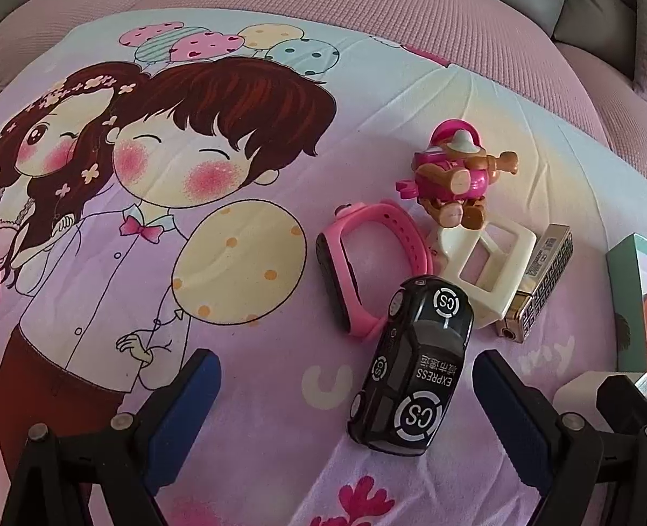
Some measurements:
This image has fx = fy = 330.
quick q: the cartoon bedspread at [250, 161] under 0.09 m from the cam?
Nope
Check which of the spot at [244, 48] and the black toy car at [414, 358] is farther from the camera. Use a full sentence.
In terms of distance to the camera, between the spot at [244, 48] and the black toy car at [414, 358] the larger belongs to the spot at [244, 48].
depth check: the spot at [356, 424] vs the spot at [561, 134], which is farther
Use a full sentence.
Between the spot at [356, 424] and the spot at [561, 134], the greater distance from the camera belongs to the spot at [561, 134].
